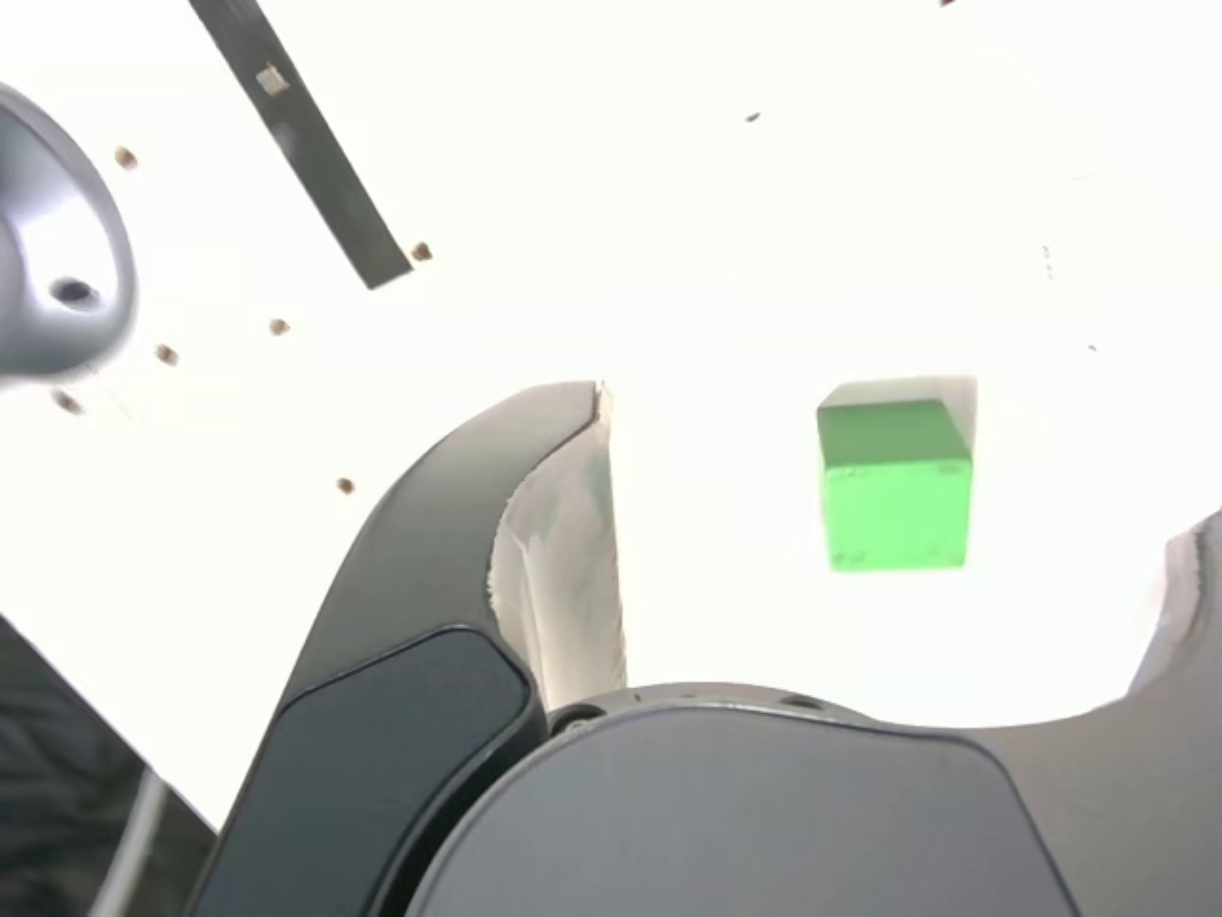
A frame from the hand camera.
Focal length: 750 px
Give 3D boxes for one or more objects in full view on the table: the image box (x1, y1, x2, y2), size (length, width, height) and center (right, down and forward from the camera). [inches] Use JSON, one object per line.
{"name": "green cube", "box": [817, 401, 972, 571], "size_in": [1.6, 1.5, 1.5], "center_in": [3.4, 0.2, 9.2]}

